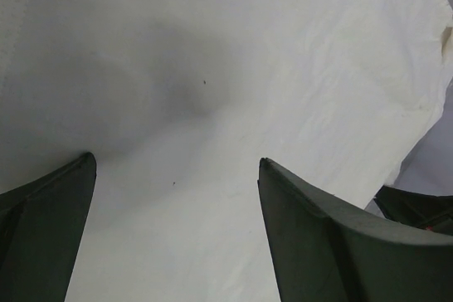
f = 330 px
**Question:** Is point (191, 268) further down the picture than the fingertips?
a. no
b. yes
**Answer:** b

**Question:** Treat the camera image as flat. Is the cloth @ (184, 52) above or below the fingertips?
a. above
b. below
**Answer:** a

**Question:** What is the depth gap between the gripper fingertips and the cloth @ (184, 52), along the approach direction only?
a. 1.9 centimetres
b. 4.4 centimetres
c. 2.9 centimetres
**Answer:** b

